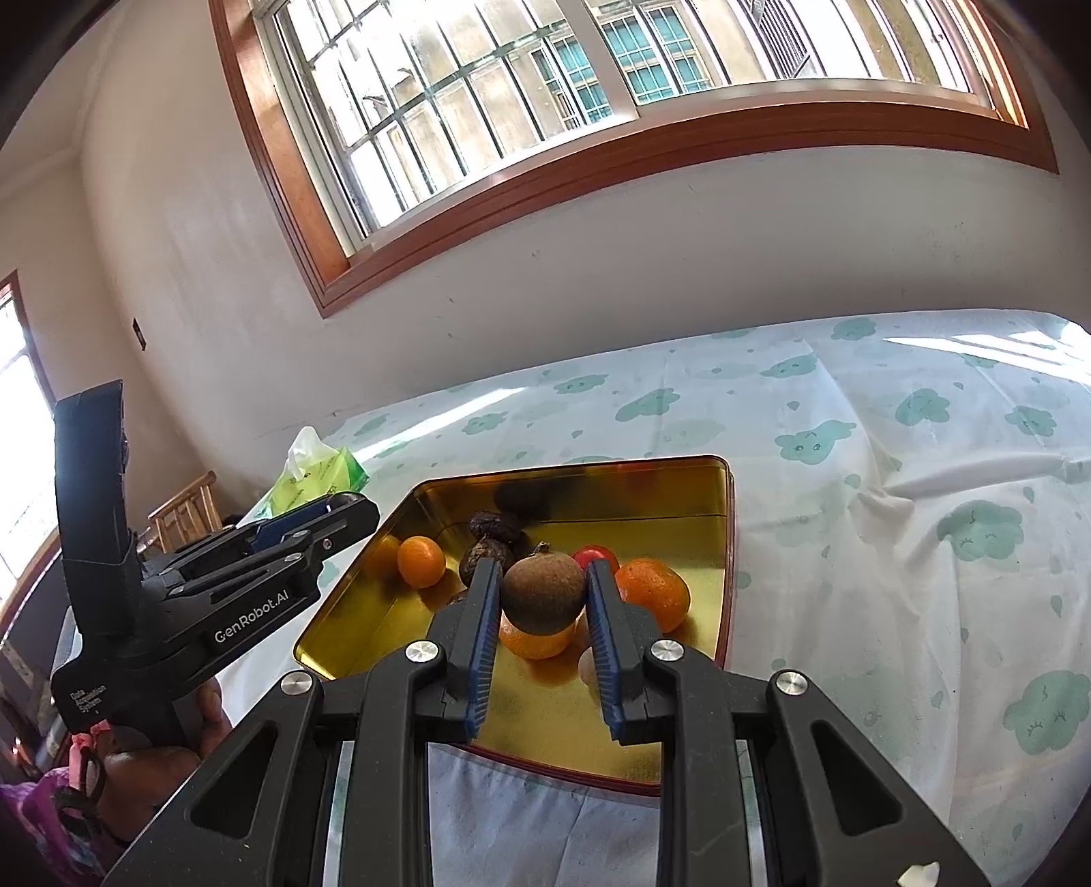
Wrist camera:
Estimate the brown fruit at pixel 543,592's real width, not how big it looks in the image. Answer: I'd estimate 0.025 meters.
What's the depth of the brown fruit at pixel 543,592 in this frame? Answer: I'd say 0.108 meters.
